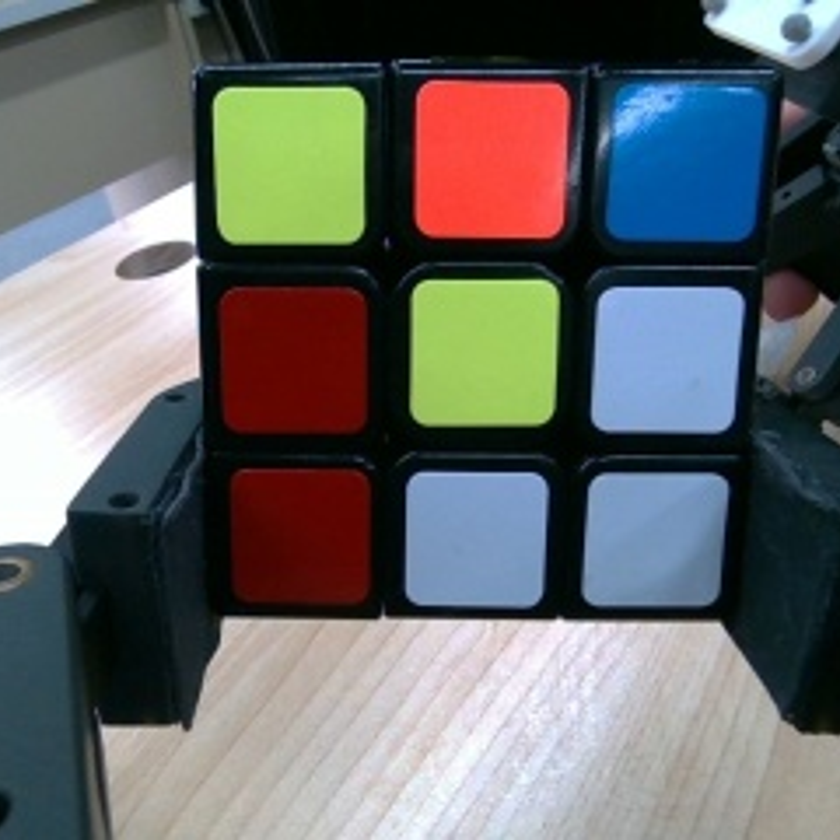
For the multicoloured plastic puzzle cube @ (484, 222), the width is 59 millimetres.
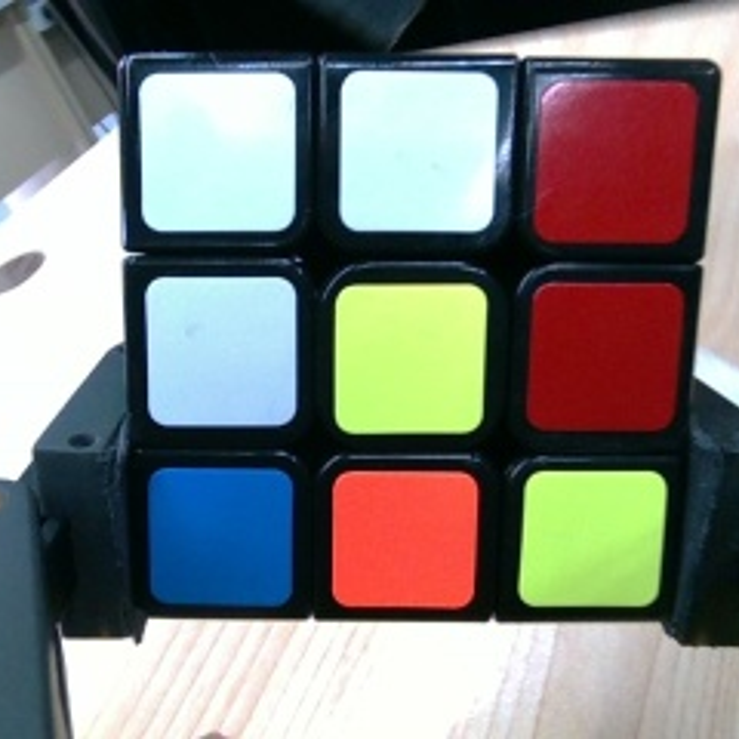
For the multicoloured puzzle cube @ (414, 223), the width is 61 millimetres.
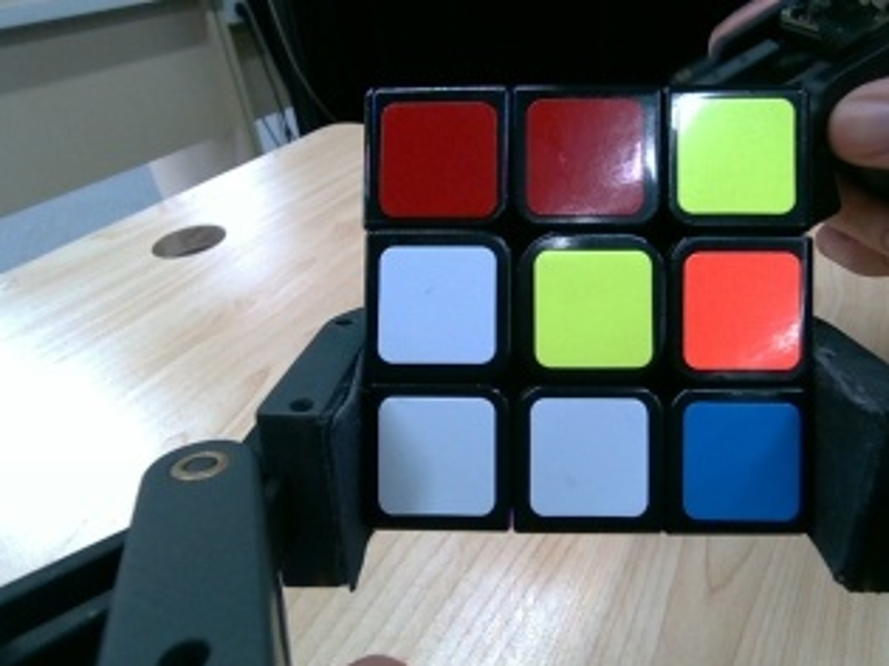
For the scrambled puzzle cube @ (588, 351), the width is 59 millimetres.
